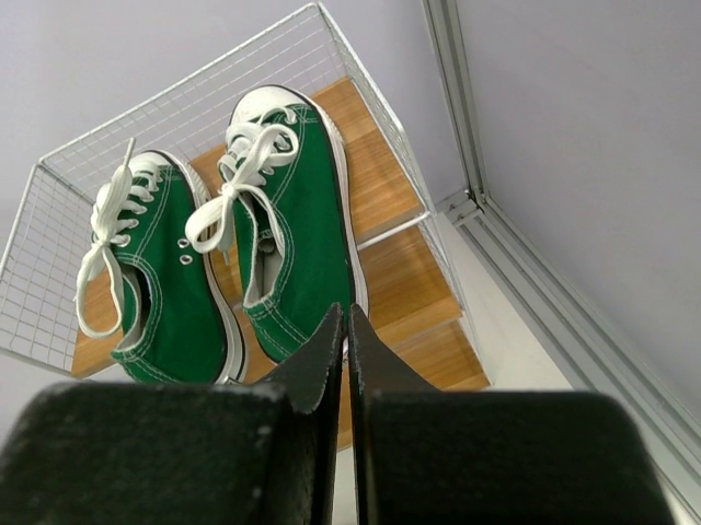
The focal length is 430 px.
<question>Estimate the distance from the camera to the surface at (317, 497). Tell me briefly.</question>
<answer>The camera is 6.6 centimetres from the surface at (317, 497).</answer>
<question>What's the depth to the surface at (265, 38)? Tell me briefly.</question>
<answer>Estimated at 36.3 centimetres.</answer>
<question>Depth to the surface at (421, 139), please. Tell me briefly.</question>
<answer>Approximately 70.2 centimetres.</answer>
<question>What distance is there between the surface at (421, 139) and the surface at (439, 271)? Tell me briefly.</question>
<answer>Somewhere around 34.0 centimetres.</answer>
